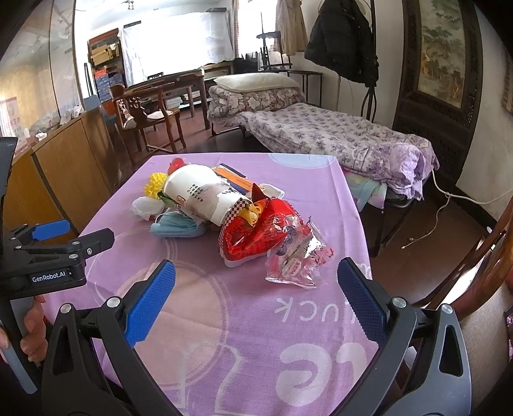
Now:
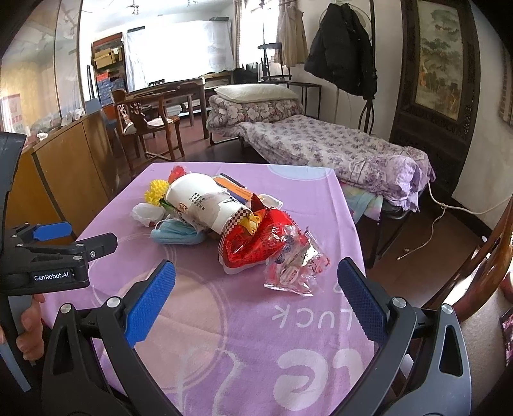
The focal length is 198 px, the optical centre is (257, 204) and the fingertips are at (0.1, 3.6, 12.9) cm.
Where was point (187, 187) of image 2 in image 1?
[185, 179]
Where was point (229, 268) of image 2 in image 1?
[229, 261]
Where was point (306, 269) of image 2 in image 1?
[309, 260]
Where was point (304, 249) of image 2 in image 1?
[307, 239]
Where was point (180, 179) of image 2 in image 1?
[178, 171]
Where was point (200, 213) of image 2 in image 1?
[198, 205]
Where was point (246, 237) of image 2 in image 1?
[246, 229]
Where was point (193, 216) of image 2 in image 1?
[191, 208]
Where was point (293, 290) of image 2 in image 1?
[295, 282]
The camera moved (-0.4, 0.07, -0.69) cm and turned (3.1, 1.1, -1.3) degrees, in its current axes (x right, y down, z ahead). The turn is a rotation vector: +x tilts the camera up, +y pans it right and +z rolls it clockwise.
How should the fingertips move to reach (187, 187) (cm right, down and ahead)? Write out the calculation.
In image 1: (185, 179)
Lens distortion: small
Corrected for the turn = (185, 179) rotated by (-3.1, -1.1, 1.3) degrees = (182, 188)
Disparity in x = 182 - 187 = -5 px, too small to triangulate
Depth ≈ 21.4 cm
Right of the camera ≈ -7.9 cm
Down from the camera ≈ -2.0 cm
From the fingertips = (right, down, depth) - fingertips = (-7.9, -2.0, 21.4) - (0.1, 3.6, 12.9) = (-8.0, -5.6, 8.5) cm
Is that point where the fingertips would close? no
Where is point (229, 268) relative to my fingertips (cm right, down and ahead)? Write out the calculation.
In image 1: (229, 261)
Lens distortion: small
Corrected for the turn = (229, 261) rotated by (-3.1, -1.1, 1.3) degrees = (223, 272)
Disparity in x = 223 - 229 = -6 px, too small to triangulate
Depth ≈ 19.4 cm
Right of the camera ≈ -2.9 cm
Down from the camera ≈ 6.5 cm
From the fingertips = (right, down, depth) - fingertips = (-2.9, 6.5, 19.4) - (0.1, 3.6, 12.9) = (-3.0, 2.9, 6.5) cm
Is that point where the fingertips would close? no
